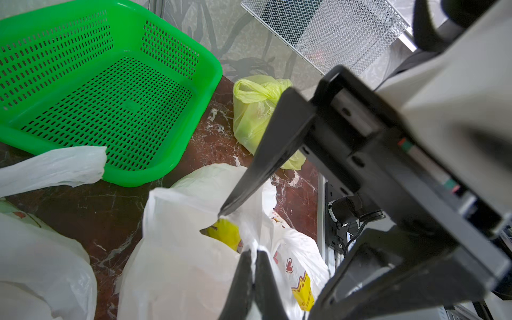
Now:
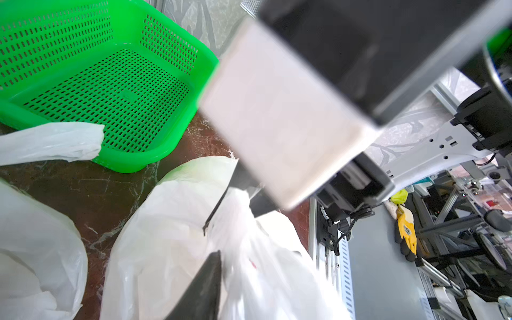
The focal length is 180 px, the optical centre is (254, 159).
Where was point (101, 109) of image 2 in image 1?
[105, 122]
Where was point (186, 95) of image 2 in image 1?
[189, 101]
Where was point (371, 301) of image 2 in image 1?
hidden
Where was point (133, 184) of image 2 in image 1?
[139, 198]
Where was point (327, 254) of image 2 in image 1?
[337, 257]
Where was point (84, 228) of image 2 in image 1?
[93, 246]
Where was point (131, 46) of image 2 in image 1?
[132, 54]
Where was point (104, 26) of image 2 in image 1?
[104, 35]
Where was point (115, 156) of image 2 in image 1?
[120, 174]
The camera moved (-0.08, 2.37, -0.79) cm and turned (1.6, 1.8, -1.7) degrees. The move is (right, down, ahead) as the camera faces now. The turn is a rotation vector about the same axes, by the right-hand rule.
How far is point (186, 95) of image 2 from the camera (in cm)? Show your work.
Match in image 1: (189, 101)
Lens distortion: small
Corrected for the turn = (189, 101) rotated by (-1.6, -1.8, 1.7) degrees = (185, 104)
Shift in y = 104 − 95 = 9 px, too small to triangulate
Depth by eye ≈ 46.8 cm
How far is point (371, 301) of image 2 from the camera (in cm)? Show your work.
Match in image 1: hidden, so can't triangulate
Depth by eye ≈ 45.4 cm
